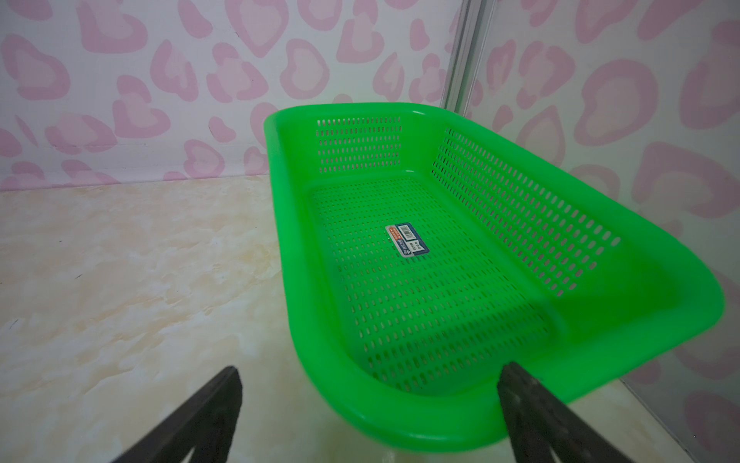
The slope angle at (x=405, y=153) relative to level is 84 deg.
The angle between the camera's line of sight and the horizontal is 38 deg.
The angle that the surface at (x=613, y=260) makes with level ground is 89 deg.
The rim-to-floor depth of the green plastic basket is 0.092 meters.
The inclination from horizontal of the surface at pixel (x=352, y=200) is 3 deg.
